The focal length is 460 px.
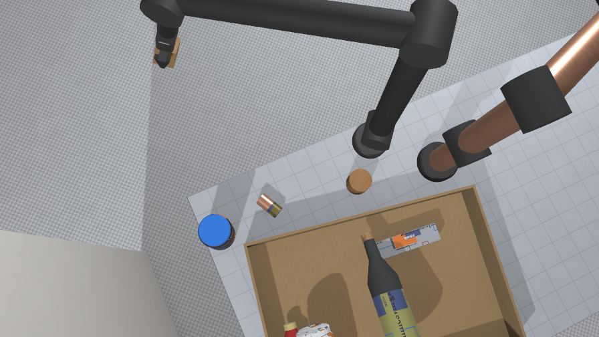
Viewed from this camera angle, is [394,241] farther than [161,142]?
No

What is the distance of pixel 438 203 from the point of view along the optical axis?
4.042ft

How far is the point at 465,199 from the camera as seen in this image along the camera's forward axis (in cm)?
122.9

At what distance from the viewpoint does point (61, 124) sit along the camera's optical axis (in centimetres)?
194.7

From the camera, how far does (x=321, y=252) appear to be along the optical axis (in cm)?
118.0

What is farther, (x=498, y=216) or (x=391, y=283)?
(x=498, y=216)

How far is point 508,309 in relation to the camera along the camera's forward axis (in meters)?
1.15

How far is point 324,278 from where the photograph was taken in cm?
116.7

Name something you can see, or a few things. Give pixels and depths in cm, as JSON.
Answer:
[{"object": "bottle", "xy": [388, 294], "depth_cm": 105.6}, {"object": "battery", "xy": [269, 205], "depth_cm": 116.6}, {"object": "cylinder", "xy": [359, 181], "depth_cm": 118.0}, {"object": "box", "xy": [408, 241], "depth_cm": 116.6}]

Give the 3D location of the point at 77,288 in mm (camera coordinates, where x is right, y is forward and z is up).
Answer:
(-505, 1054, -273)

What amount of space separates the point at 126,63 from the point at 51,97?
34.2 centimetres

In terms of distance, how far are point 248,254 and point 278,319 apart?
187mm

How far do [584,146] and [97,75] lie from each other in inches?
72.74

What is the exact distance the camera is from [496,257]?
1143 mm

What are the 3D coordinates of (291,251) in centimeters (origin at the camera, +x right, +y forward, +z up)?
(-2.0, 117.5, -21.0)

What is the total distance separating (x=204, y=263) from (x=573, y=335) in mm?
1557

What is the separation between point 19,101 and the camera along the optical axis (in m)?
1.95

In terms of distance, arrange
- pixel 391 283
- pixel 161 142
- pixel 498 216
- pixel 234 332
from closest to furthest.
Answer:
1. pixel 391 283
2. pixel 498 216
3. pixel 234 332
4. pixel 161 142
